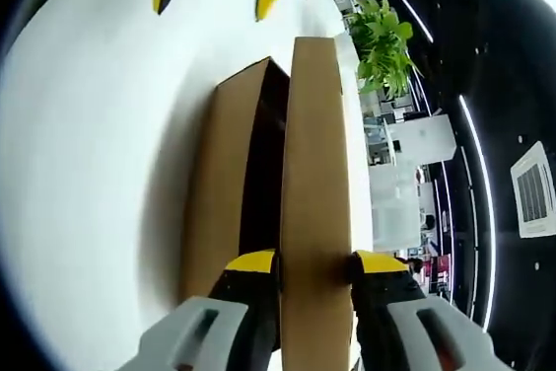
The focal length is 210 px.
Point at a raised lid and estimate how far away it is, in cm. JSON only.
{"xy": [315, 204], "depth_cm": 12.0}
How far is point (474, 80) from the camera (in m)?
2.767
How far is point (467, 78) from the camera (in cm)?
303.8
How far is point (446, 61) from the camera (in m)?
3.632
